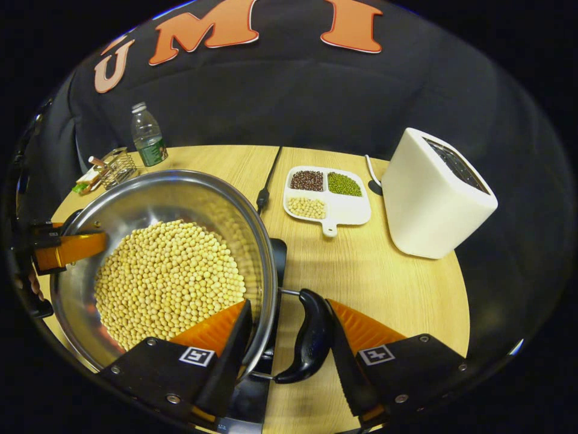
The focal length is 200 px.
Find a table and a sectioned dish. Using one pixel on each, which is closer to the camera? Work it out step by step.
Table: at (380, 289), depth ~ 23.4 cm
Sectioned dish: at (327, 196), depth ~ 34.2 cm
Comparison: 23.4 < 34.2
Closer to the camera: table
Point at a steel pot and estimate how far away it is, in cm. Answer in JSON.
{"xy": [164, 199], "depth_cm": 19.8}
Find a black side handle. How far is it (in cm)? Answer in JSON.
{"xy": [308, 337], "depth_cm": 9.7}
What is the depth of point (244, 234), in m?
0.162
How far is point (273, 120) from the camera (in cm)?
48.9
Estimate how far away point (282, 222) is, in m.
0.315
